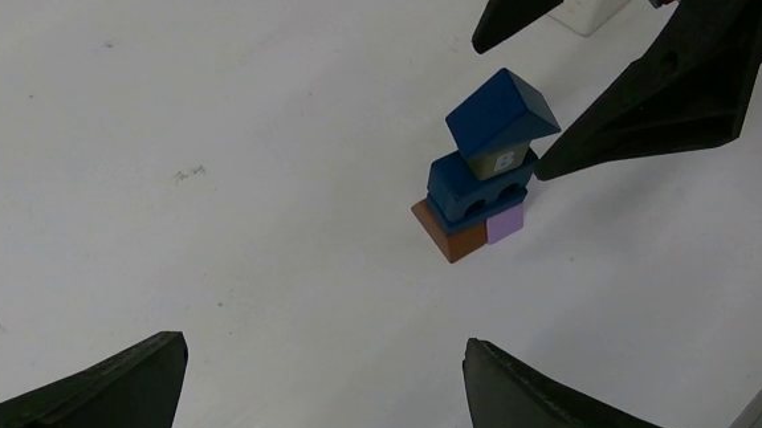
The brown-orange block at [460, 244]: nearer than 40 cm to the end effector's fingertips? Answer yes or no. yes
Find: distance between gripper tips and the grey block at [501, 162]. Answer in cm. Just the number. 19.5
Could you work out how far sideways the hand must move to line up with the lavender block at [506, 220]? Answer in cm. 11.7 to the right
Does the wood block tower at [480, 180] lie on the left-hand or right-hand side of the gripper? right
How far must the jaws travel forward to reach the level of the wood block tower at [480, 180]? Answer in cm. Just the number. 16.3
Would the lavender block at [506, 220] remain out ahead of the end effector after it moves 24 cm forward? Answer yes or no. no
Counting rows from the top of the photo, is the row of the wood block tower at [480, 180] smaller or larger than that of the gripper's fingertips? smaller
